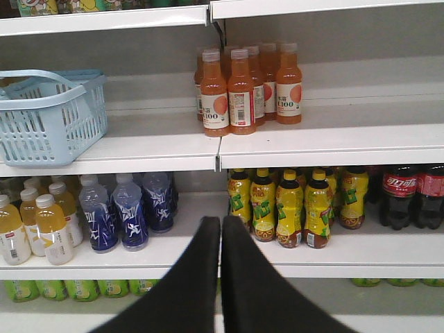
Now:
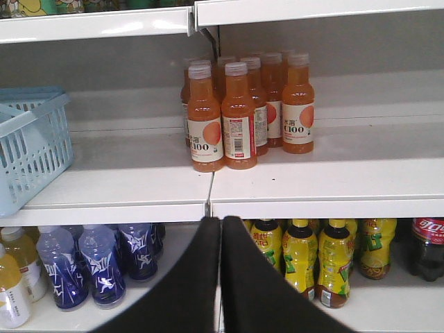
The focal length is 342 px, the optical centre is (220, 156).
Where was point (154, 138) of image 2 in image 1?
[171, 115]
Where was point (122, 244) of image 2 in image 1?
[146, 200]
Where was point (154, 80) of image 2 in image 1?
[171, 67]
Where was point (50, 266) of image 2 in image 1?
[90, 214]
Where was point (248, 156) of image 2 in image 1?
[249, 124]
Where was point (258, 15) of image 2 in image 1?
[255, 11]
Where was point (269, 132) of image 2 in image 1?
[266, 107]
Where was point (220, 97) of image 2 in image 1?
[227, 78]
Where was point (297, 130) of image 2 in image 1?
[288, 104]
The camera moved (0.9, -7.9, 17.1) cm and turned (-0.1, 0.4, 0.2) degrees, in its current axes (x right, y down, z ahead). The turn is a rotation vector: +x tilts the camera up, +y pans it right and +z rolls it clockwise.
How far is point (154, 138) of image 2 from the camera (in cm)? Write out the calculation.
In image 1: (171, 115)
Lens distortion: small
Corrected for the turn = (171, 115) rotated by (0.1, -0.4, -0.2) degrees = (168, 115)
Parallax in y = 115 − 138 = -23 px
Pixels from centre = 115 − 156 = -41 px
Depth = (focal length × move down − pixels from centre × move ahead) ÷ parallax = (342 × (-7.9) − (-41) × 17.1) ÷ (-23) = (-2701.8 − (-701.1)) ÷ (-23) = -2000.7 ÷ (-23) = 87.0 cm
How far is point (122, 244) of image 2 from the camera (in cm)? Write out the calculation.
In image 1: (146, 200)
Lens distortion: small
Corrected for the turn = (146, 200) rotated by (0.1, -0.4, -0.2) degrees = (144, 200)
Parallax in y = 200 − 244 = -44 px
Pixels from centre = 200 − 156 = 44 px
Depth = (focal length × move down − pixels from centre × move ahead) ÷ parallax = (342 × (-7.9) − 44 × 17.1) ÷ (-44) = (-2701.8 − 752.4) ÷ (-44) = -3454.2 ÷ (-44) = 78.5 cm
